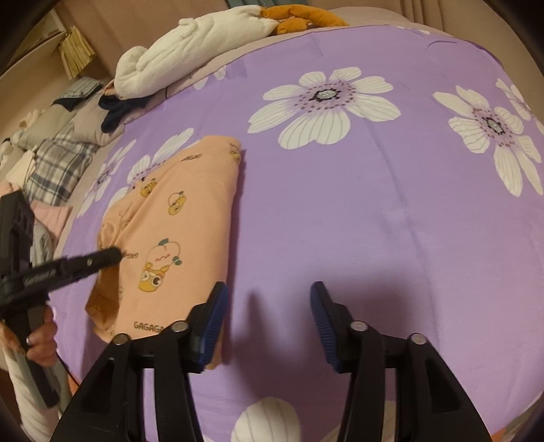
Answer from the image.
The segment joining the purple bedspread seen at column 374, row 211 and pixel column 279, row 375 has a length of 0.14 metres.
The scene depth at pixel column 279, row 375 is 0.12 metres.
The estimated distance from pixel column 342, row 105 to pixel column 137, row 322 is 0.34 metres.
From pixel column 190, row 138 to pixel column 355, row 64 it is 0.36 metres.
